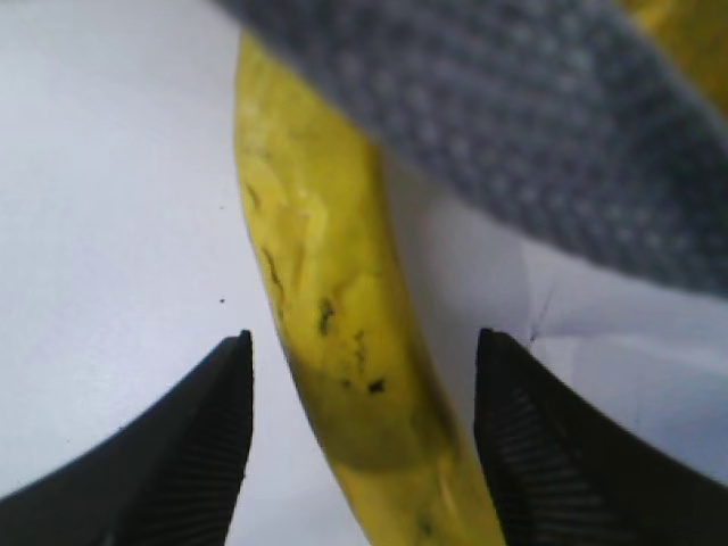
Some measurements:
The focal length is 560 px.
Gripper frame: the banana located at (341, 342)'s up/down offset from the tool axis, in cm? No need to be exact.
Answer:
Up: 1 cm.
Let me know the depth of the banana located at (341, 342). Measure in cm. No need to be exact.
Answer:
~11 cm.
